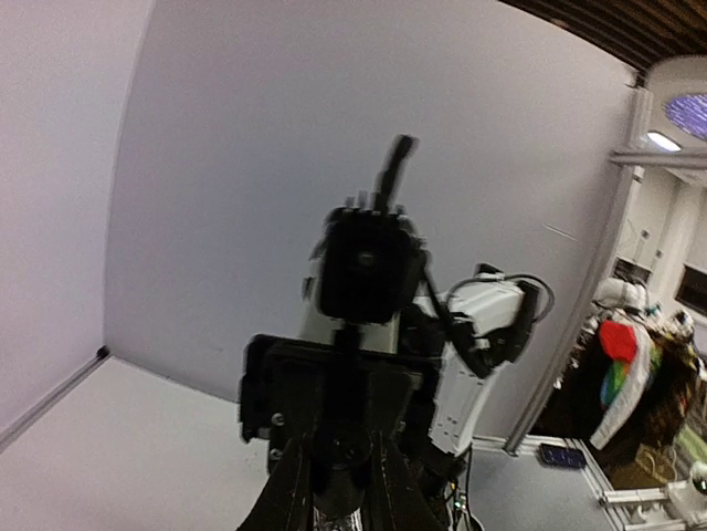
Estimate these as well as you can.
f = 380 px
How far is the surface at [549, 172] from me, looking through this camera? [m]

Around 0.647 m.

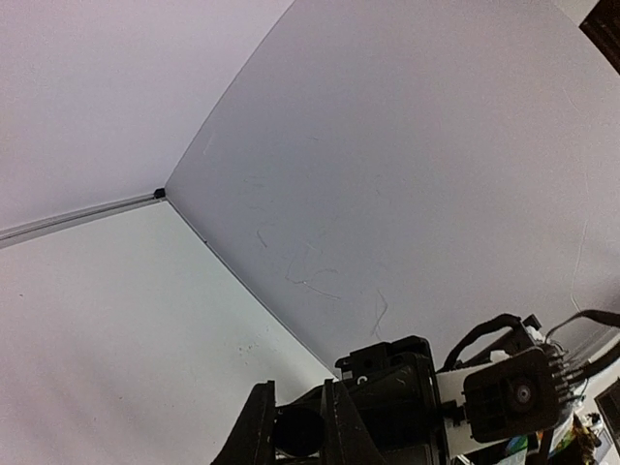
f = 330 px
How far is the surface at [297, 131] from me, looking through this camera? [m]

Around 0.696 m.

